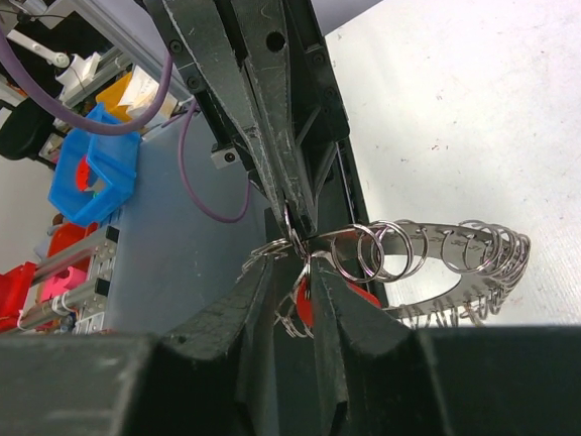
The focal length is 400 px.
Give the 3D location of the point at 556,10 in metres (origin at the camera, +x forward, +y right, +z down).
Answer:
(0.495, 0.343, -0.267)

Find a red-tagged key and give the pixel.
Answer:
(304, 298)

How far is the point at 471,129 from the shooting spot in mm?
486

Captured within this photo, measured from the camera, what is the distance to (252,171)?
0.22m

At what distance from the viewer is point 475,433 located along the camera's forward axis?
29 mm

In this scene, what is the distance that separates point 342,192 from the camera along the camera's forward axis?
555 millimetres

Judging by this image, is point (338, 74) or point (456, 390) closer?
point (456, 390)

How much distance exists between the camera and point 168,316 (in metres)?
0.64

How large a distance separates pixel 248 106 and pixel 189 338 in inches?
4.35

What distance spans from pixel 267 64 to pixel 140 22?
0.72 m

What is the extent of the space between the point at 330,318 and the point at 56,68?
1559 mm

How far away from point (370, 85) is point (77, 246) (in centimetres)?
69.6

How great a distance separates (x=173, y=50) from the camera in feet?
0.61

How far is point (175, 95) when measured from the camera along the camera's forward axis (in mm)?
865

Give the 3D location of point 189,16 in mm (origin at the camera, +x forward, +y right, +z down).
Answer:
(165, -42, -84)

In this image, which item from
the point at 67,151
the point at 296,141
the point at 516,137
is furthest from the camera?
the point at 67,151

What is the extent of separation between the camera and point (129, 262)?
76.8 centimetres
